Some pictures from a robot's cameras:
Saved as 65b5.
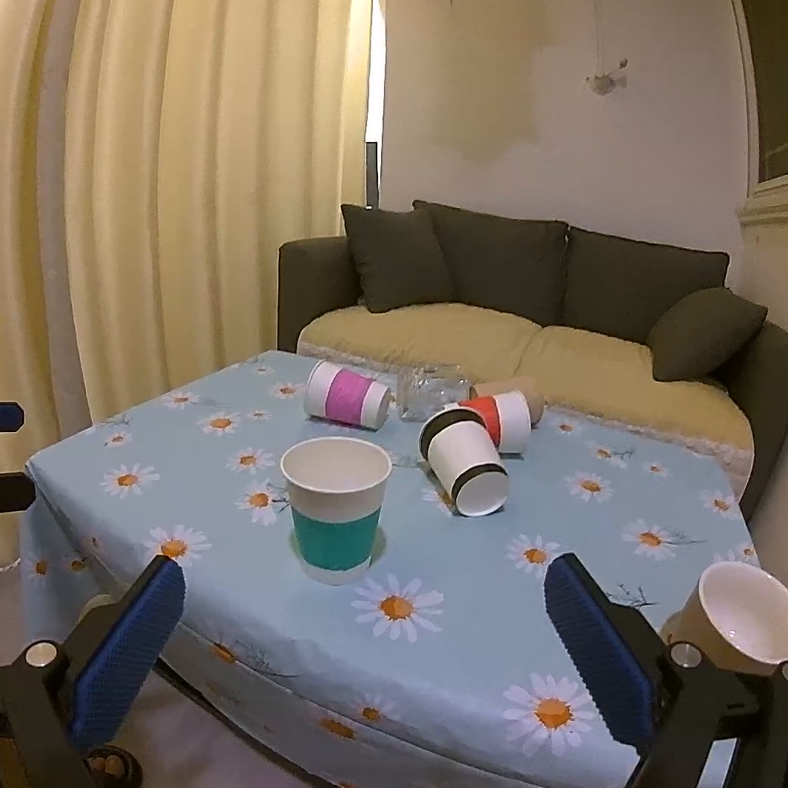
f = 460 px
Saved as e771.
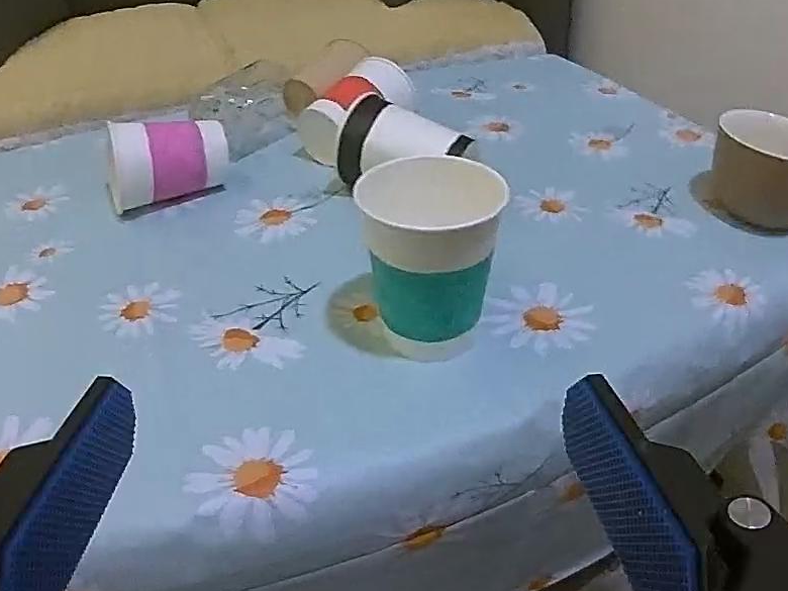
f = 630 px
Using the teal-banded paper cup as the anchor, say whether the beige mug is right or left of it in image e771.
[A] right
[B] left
[A] right
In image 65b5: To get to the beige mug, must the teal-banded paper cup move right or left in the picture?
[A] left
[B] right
[B] right
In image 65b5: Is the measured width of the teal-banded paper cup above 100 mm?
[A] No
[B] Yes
[A] No
